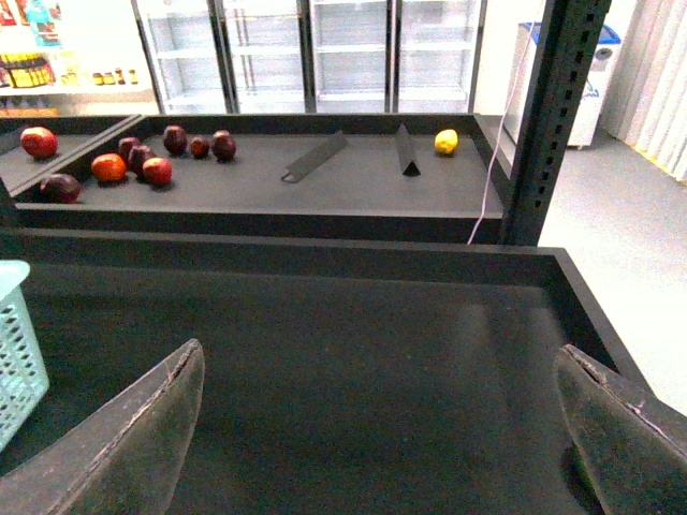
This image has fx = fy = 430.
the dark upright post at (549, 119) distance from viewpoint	63 cm.
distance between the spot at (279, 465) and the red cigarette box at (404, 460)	Not visible.
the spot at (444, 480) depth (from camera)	47 cm.
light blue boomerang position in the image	No light blue boomerang in this image.
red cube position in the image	Can't see any red cube.
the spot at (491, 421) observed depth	53 cm.
